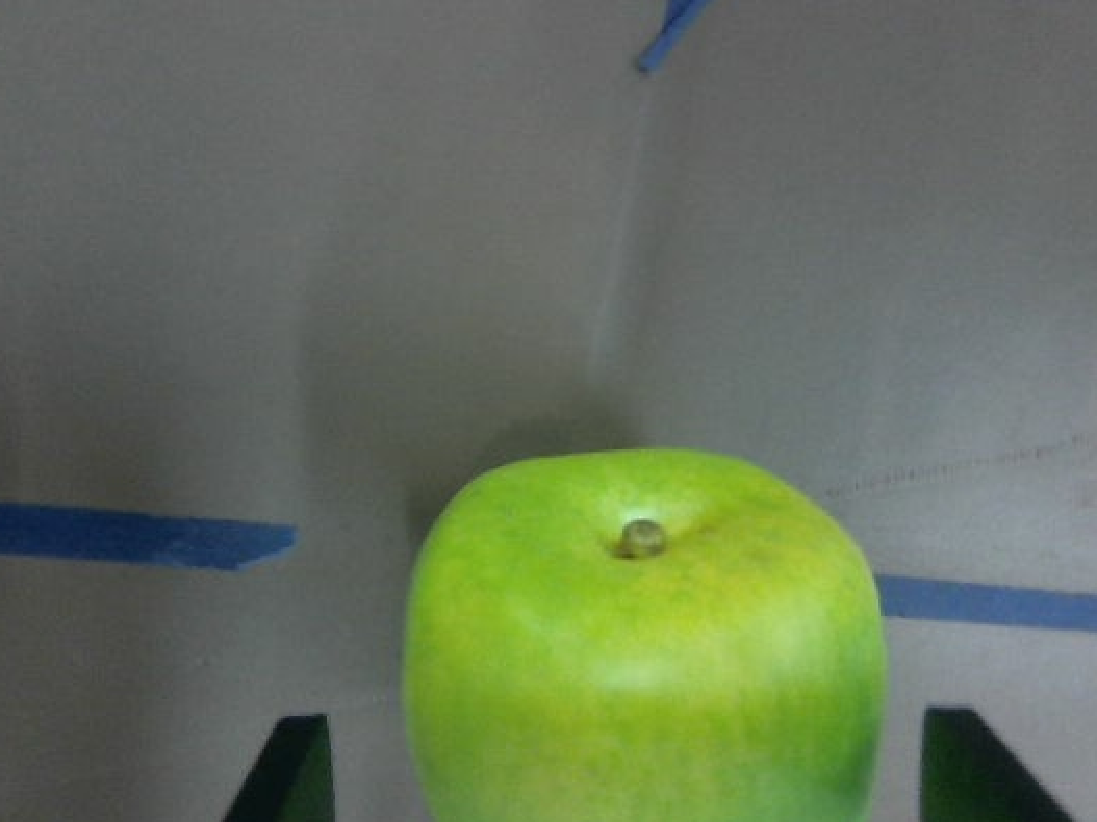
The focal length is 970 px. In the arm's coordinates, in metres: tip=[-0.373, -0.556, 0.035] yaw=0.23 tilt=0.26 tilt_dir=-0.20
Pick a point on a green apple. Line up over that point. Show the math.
Green apple: pixel (648, 648)
Spot straight below the gripper: (619, 732)
Gap right in the image: about -0.001 m
Gap up in the image: about 0.023 m
Image right, in the arm's axes = (cos(yaw), sin(yaw)) = (cos(0.23), sin(0.23)) = (0.974, 0.228)
Image up, in the arm's axes = (-sin(yaw), cos(yaw)) = (-0.228, 0.974)
Move = gap right * image right + gap up * image up = -0.001 * (0.974, 0.228) + 0.023 * (-0.228, 0.974) = (-0.006, 0.022) m
Target = tip + move = (-0.373, -0.556) + (-0.006, 0.022) = (-0.379, -0.534) m
Distance to move = sqrt((-0.006)^2 + 0.022^2) = 0.023 m
Lined up to begin with (within 0.02 m)? 0.023 >= 0.02, so no
